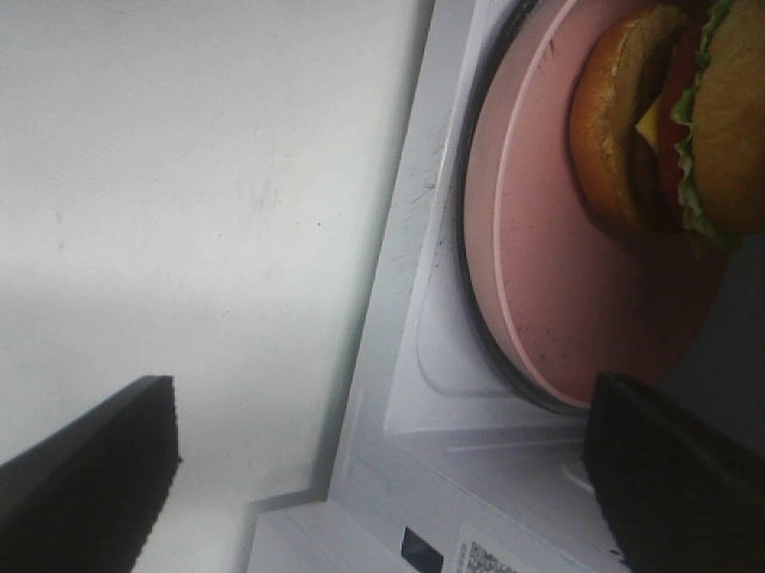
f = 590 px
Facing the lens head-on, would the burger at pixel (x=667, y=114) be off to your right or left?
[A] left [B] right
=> [A]
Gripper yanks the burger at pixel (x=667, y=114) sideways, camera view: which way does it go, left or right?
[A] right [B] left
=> [B]
